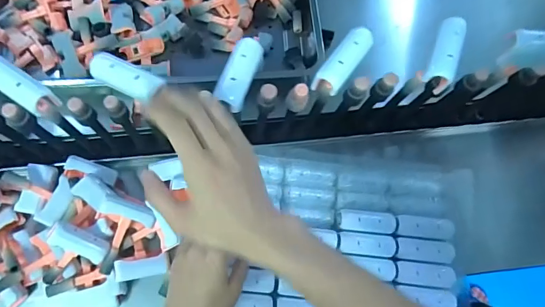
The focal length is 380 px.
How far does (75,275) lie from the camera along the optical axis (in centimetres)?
54.1

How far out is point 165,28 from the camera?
0.68 m

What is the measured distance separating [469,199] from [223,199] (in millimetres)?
437

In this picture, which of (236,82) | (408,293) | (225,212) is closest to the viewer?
(225,212)

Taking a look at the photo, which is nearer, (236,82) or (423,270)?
(236,82)

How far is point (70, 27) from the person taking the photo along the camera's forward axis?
66.1cm

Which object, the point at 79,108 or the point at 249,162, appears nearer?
the point at 249,162

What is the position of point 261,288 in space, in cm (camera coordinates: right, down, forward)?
(-1.5, 18.1, 51.1)

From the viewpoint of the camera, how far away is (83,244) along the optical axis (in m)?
0.50

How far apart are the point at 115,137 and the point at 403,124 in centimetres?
47.0

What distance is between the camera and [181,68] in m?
0.68

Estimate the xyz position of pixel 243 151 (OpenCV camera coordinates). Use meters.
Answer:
(-0.026, -0.002, 0.344)

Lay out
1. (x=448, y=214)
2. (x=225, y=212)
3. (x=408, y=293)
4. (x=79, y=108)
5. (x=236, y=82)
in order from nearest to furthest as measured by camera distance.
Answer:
(x=225, y=212) < (x=236, y=82) < (x=79, y=108) < (x=408, y=293) < (x=448, y=214)

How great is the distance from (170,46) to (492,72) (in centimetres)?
51.5

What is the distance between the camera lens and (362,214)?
0.56 m

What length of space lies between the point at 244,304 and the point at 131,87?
30.6cm

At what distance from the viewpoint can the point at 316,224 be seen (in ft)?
1.84

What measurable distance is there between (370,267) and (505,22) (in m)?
1.07

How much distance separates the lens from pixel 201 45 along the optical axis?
685 millimetres

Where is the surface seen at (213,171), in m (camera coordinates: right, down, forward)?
(-0.049, 0.015, 0.316)

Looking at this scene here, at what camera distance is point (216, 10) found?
71.7 centimetres

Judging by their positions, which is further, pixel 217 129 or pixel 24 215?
pixel 24 215

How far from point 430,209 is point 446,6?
0.99 meters
